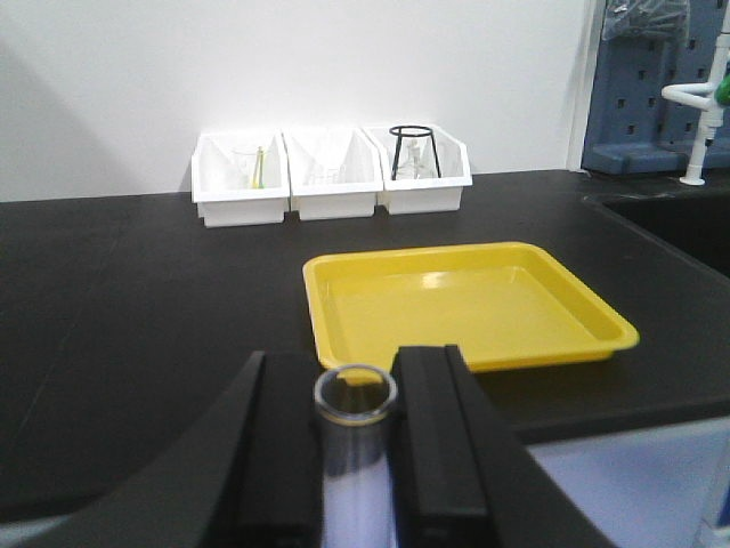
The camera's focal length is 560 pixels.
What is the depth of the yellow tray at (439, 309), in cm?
65.7
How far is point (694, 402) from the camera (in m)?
0.554
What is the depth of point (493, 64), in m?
1.163
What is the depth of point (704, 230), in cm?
113.2
